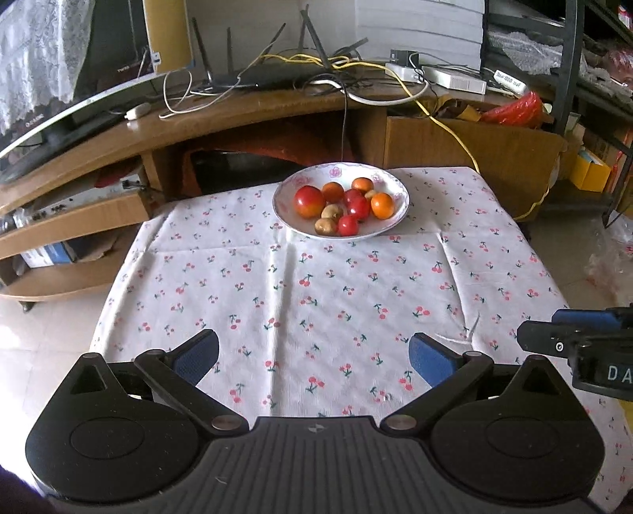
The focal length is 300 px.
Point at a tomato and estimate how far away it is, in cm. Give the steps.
Position in the image: (308, 199)
Edges: (301, 216), (316, 188)
Size in the image = √((316 − 301)² + (216 − 188)²) = 32 px
True size ≈ 4.1 cm
Distance from the camera = focal length × true size / size in the image = 300 × 4.1 / 32 = 38.4 cm
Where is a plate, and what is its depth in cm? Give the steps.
Position in the image: (317, 175)
Edges: (273, 198), (409, 204)
Size in the image = √((409 − 273)² + (204 − 198)²) = 136 px
True size ≈ 17.7 cm
Distance from the camera = focal length × true size / size in the image = 300 × 17.7 / 136 = 39.0 cm
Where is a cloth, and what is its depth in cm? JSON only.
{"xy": [315, 322], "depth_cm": 28.8}
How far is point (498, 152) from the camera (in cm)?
45.0
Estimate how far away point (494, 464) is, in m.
0.040
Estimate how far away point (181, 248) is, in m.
0.375
